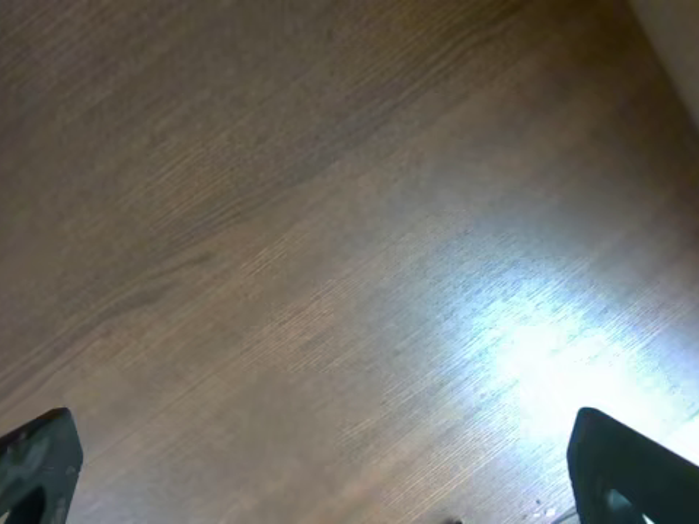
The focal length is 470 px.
* **the surface at (156, 168) distance from viewpoint:** 0.338 metres
* **the surface at (557, 22) distance from viewpoint:** 0.370 metres
* **the surface at (436, 146) z distance from camera:** 0.369 metres
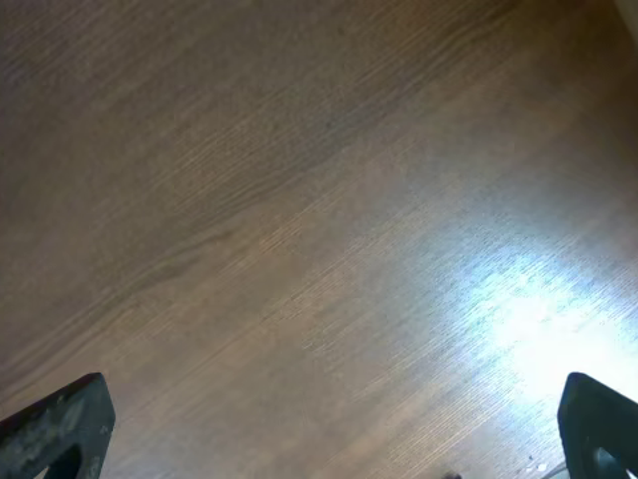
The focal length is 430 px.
* **the surface at (301, 56) distance from viewpoint:** 0.344 metres
* **the surface at (508, 115) distance from viewpoint:** 0.364 metres
* **the surface at (414, 318) z distance from camera:** 0.386 metres
